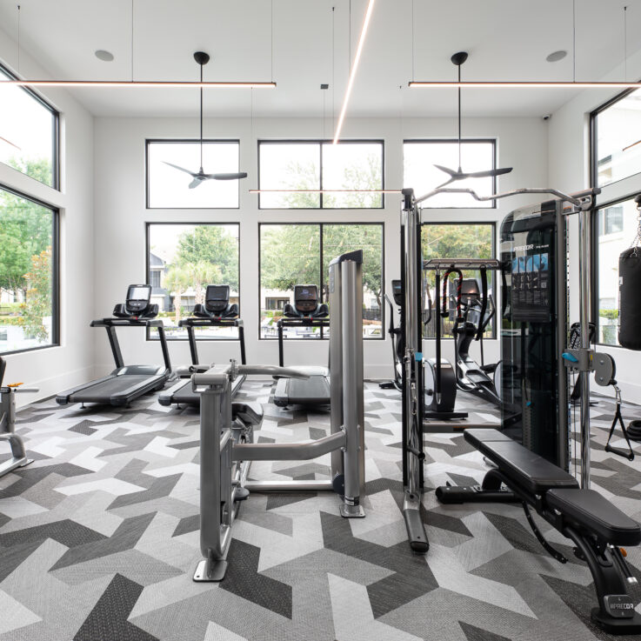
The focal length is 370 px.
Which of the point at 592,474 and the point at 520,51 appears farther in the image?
the point at 520,51

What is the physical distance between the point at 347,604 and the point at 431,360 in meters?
3.19

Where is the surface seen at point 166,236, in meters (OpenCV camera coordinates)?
(-2.73, -1.50, 6.61)

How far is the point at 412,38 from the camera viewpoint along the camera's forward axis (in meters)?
4.61

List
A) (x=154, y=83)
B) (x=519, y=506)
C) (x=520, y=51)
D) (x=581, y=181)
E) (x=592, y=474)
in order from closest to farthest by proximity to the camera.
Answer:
1. (x=519, y=506)
2. (x=592, y=474)
3. (x=154, y=83)
4. (x=520, y=51)
5. (x=581, y=181)

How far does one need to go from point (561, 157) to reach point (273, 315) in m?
5.57

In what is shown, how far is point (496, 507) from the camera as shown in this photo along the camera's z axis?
2.31 metres

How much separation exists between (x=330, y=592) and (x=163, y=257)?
619 cm

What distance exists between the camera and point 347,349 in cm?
221

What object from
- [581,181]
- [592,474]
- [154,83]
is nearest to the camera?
[592,474]

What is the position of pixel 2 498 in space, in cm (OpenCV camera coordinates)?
(-204, 114, 238)

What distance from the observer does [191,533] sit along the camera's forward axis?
6.65 ft

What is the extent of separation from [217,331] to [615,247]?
6.28 m

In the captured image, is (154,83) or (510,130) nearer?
(154,83)

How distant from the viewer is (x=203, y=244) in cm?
660

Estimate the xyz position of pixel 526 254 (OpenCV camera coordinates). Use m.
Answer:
(1.38, -0.44, 2.50)

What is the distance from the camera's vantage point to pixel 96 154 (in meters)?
6.45

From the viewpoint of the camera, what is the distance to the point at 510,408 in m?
2.74

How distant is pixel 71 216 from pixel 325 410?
4933 millimetres

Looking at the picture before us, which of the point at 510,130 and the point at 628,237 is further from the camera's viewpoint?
the point at 510,130

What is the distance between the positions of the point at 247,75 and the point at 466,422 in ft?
18.0

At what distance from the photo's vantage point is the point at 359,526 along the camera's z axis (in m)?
2.09

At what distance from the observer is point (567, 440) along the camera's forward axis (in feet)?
7.59
